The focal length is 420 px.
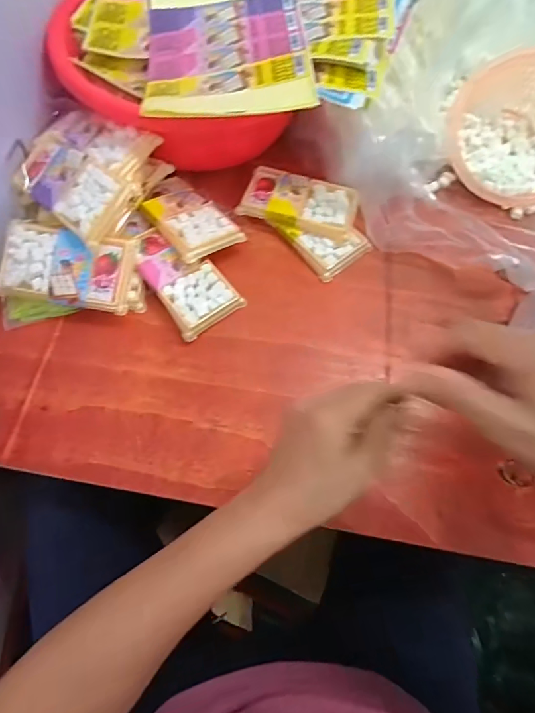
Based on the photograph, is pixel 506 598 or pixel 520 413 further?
pixel 506 598

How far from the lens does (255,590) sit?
83.1 cm

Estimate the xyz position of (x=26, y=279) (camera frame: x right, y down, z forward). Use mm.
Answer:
(-247, -79, 411)

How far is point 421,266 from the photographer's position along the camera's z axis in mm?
503

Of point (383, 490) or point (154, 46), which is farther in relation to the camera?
point (154, 46)

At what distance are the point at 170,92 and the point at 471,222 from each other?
1.186ft

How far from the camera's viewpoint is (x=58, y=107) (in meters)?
0.459

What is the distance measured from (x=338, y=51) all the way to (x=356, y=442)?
0.393 metres

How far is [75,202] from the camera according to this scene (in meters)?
0.400

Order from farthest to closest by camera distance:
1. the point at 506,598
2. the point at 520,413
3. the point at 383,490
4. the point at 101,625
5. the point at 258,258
the point at 506,598
the point at 258,258
the point at 383,490
the point at 101,625
the point at 520,413

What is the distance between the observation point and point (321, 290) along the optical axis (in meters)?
0.473

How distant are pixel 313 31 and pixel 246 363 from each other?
0.364 meters

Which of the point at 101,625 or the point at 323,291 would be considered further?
the point at 323,291

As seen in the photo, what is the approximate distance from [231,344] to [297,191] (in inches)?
8.07

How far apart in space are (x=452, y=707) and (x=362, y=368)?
32.7 centimetres

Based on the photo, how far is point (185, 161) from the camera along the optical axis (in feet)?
1.568

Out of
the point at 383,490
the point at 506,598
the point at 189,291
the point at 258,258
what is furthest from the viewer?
the point at 506,598

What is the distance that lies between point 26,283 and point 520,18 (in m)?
0.697

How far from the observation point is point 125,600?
26.7 cm

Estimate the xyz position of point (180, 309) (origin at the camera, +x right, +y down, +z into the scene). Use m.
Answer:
(-0.091, -0.049, 0.428)

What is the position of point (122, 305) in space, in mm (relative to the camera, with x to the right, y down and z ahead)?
(-150, -54, 422)

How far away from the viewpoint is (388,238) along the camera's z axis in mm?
485

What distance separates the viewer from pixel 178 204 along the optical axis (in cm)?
46.4
